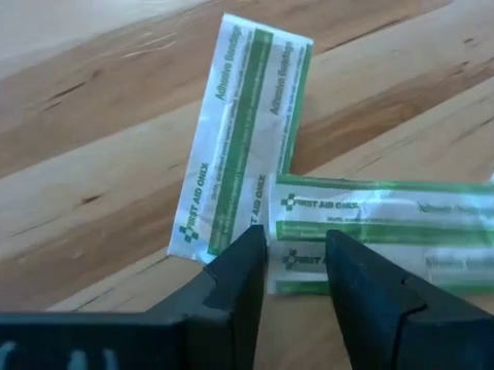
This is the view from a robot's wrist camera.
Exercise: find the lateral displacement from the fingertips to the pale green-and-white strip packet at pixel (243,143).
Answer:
1.8 centimeters left
